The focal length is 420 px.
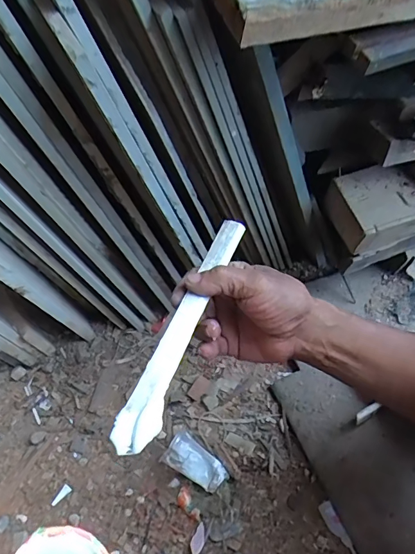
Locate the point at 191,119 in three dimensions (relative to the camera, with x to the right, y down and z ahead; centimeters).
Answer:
(-2.0, -19.5, 51.6)

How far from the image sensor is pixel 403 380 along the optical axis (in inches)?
15.63

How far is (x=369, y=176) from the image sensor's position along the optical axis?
70.2 cm

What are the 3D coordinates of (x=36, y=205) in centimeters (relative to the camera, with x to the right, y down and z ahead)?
(-20.0, -8.3, 49.0)

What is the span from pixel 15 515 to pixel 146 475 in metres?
0.208

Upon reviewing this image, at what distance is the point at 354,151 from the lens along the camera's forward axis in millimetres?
711

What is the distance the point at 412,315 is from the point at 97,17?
0.756m

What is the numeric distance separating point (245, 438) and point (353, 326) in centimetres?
42.2

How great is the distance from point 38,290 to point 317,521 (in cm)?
55.4

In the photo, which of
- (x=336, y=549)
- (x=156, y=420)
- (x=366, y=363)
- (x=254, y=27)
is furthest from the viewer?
(x=336, y=549)

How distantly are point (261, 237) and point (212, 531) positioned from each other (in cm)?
49.0

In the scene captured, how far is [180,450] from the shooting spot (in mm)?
678

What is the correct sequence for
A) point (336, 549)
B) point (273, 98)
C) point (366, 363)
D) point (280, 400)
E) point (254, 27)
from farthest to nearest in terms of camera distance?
point (280, 400)
point (336, 549)
point (273, 98)
point (366, 363)
point (254, 27)

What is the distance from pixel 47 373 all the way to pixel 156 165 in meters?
0.473

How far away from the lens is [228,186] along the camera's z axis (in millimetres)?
636

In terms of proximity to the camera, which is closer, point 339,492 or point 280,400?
point 339,492

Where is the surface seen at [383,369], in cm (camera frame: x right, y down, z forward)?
(16.6, 8.7, 39.3)

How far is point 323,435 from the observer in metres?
0.715

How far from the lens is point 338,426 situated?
71.8 centimetres

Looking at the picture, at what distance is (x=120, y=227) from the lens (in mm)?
587

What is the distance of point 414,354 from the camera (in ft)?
1.300

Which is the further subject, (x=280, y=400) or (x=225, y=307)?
(x=280, y=400)

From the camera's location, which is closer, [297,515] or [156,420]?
[156,420]
